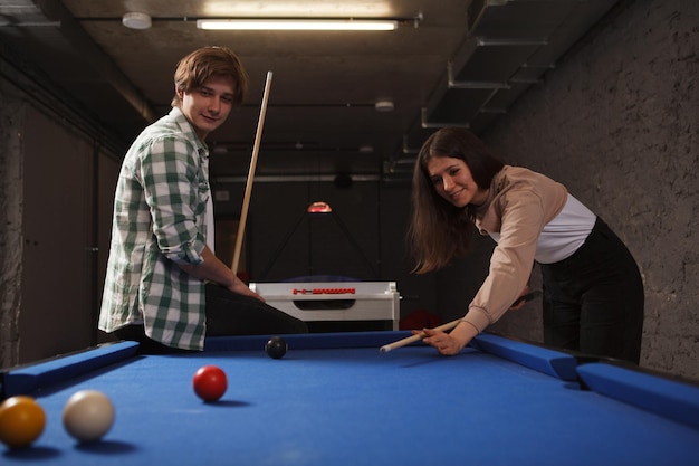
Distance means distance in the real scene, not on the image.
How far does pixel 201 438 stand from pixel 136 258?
4.43ft

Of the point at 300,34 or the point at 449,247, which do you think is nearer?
the point at 449,247

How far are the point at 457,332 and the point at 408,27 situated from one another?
3.28 m

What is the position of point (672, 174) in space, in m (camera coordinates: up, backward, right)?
(0.32, -3.66, 1.81)

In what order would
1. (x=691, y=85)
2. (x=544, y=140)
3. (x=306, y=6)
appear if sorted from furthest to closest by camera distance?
(x=544, y=140) > (x=306, y=6) > (x=691, y=85)

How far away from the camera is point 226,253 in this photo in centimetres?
1142

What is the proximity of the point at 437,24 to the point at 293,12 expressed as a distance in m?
1.03

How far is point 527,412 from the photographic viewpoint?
1.14 metres

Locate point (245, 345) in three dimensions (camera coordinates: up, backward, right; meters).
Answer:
(-0.40, -2.33, -0.37)

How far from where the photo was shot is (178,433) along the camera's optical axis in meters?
0.99

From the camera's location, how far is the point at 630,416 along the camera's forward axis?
1.10 metres

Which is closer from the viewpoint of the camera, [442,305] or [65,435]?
[65,435]

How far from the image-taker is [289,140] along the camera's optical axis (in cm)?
857

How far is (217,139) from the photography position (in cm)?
834

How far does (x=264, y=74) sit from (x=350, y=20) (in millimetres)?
1521

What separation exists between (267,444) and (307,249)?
9.86 metres

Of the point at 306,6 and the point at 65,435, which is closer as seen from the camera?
the point at 65,435

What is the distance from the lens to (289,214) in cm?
1077

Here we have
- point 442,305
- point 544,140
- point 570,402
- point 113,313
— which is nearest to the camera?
point 570,402

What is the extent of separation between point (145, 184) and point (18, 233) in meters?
3.42

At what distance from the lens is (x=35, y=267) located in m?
5.32

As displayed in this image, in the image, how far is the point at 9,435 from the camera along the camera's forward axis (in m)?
0.88

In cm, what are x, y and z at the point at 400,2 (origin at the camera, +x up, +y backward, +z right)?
(152, -432, 34)
